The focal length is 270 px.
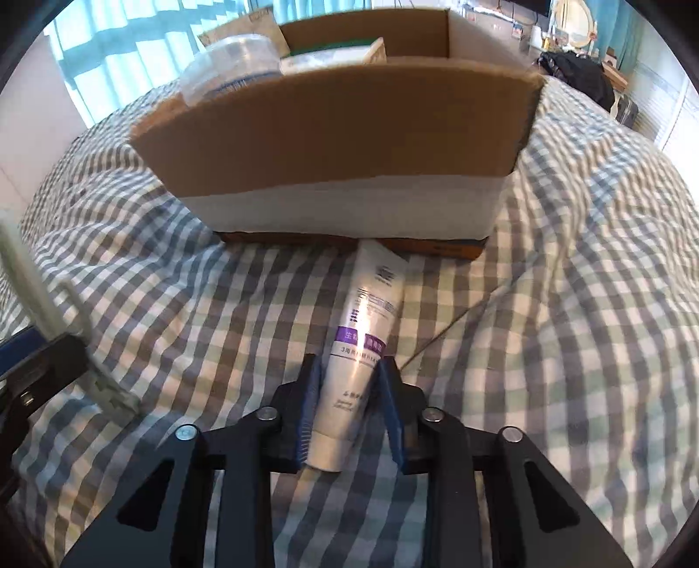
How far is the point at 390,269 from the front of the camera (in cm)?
13.1

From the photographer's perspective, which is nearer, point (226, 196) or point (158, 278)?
point (226, 196)

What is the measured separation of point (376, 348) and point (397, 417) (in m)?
0.042

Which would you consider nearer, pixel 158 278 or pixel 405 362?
pixel 405 362

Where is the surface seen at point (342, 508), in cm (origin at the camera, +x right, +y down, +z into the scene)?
(-0.3, 9.0, 8.6)

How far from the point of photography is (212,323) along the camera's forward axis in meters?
0.145

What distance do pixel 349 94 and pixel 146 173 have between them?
25.9 cm

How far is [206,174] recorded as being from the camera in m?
0.104

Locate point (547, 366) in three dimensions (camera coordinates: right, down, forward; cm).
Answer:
(8.3, 3.1, 8.8)

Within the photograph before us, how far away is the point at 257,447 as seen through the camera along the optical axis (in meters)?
0.062

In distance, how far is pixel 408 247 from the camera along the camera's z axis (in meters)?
0.140

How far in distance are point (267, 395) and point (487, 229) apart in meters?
0.132

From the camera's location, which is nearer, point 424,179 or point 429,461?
point 429,461

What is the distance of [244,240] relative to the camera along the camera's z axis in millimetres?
168

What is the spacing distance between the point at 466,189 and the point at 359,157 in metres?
0.042

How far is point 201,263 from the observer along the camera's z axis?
169 millimetres

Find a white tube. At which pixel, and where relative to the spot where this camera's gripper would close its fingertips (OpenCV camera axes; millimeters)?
(363, 349), offset (5, -13, -15)

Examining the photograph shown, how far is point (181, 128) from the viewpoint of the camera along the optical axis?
7.9 centimetres
